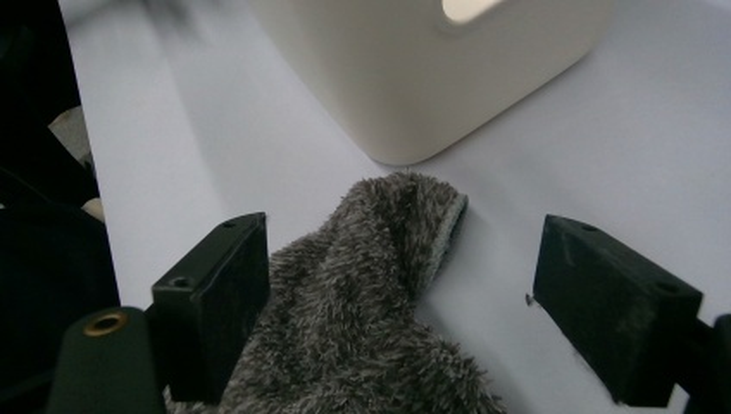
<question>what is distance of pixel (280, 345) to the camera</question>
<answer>0.165 metres</answer>
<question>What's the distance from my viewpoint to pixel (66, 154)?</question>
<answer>0.525 metres</answer>
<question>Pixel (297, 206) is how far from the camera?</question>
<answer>0.232 metres</answer>
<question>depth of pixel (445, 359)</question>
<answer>0.154 metres</answer>
